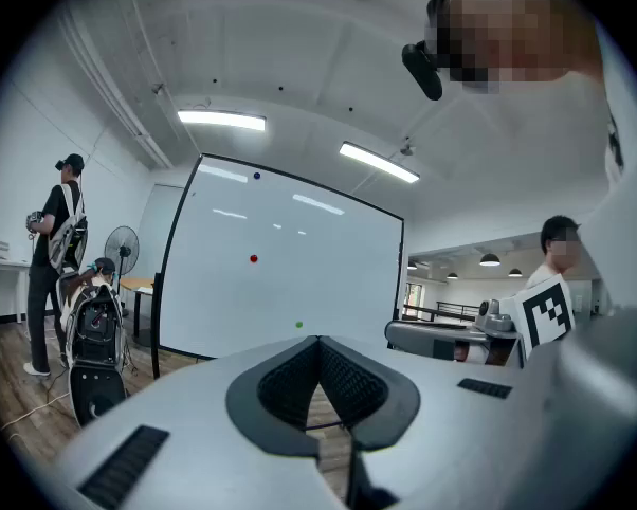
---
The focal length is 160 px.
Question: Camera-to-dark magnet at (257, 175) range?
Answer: Approximately 0.66 m

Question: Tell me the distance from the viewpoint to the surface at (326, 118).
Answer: Approximately 2.03 m

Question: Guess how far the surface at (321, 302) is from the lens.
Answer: Approximately 0.71 m

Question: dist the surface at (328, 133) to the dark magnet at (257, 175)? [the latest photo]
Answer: Approximately 2.36 m

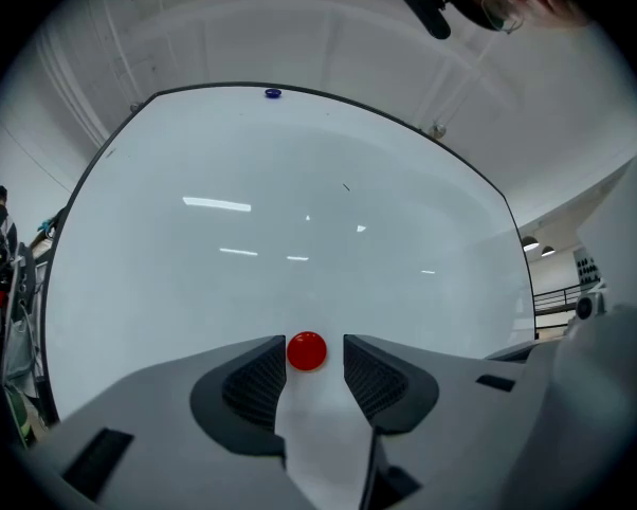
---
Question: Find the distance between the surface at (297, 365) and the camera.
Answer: Approximately 0.11 m

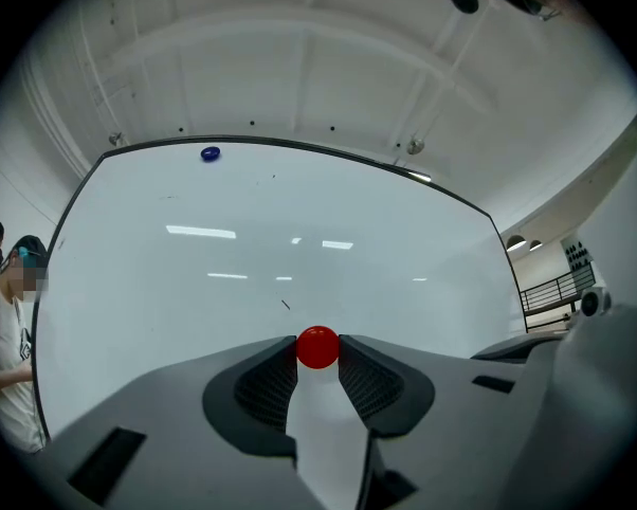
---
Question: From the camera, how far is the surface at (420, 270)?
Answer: Approximately 0.20 m

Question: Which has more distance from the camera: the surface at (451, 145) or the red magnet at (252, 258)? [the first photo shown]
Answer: The surface at (451, 145)

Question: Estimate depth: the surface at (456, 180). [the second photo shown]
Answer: Approximately 0.28 m

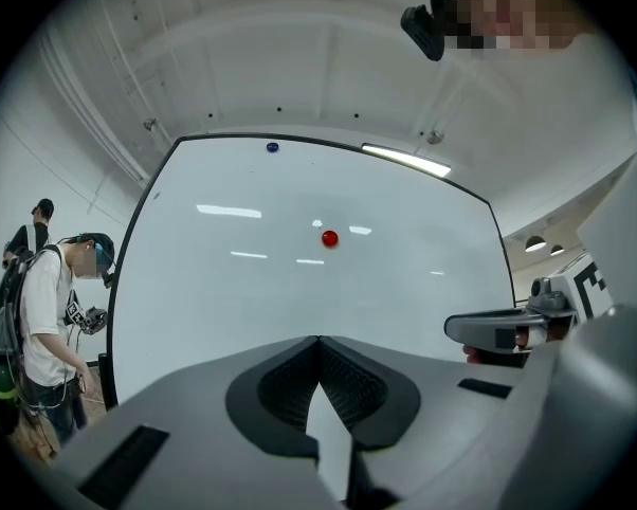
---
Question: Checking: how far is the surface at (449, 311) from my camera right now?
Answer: Approximately 0.28 m

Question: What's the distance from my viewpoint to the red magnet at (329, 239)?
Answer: Approximately 0.28 m

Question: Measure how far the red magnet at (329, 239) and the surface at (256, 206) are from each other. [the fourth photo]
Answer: Approximately 0.15 m

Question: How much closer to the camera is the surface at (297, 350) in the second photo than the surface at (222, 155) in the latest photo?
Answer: 0.19 m

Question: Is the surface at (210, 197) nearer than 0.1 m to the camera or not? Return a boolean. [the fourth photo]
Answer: False

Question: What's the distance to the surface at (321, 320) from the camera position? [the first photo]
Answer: Approximately 0.71 m

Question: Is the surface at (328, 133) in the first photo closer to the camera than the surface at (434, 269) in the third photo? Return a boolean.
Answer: False

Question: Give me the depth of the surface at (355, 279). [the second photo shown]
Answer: Approximately 0.15 m

